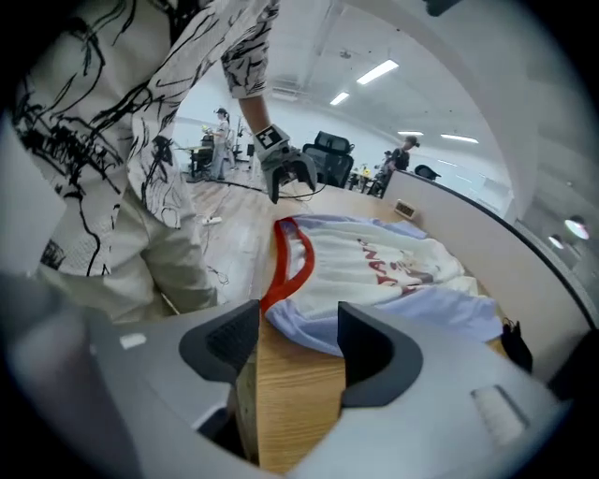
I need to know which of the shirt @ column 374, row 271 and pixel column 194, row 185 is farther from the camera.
Looks like pixel column 194, row 185.
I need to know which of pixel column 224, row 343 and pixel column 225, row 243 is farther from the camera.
Looks like pixel column 225, row 243.
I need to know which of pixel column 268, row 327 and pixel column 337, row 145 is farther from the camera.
Looks like pixel column 337, row 145.
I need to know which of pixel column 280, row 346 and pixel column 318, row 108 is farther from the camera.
Looks like pixel column 318, row 108.
